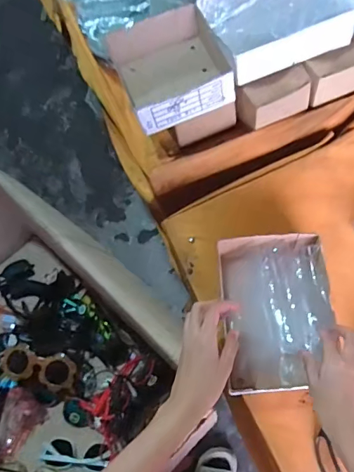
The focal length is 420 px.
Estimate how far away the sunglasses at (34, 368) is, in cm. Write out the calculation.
Edge pixels: (1, 358), (76, 378)
Actual size ~ 13.3 cm
Apparent size = sqrt((76 - 1)**2 + (378 - 358)**2) = 78 px
Depth = focal length * actual size / apparent size = 420 * 13.3 / 78 = 71.6 cm
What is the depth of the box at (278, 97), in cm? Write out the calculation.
Edge pixels: (237, 113), (311, 84)
Actual size ~ 13.2 cm
Apparent size = sqrt((311 - 237)**2 + (113 - 84)**2) = 79 px
Depth = focal length * actual size / apparent size = 420 * 13.2 / 79 = 70.2 cm
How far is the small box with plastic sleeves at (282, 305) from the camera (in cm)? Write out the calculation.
Edge pixels: (275, 235), (275, 392)
Actual size ~ 21.5 cm
Apparent size = 392 - 235 = 157 px
Depth = focal length * actual size / apparent size = 420 * 21.5 / 157 = 57.5 cm
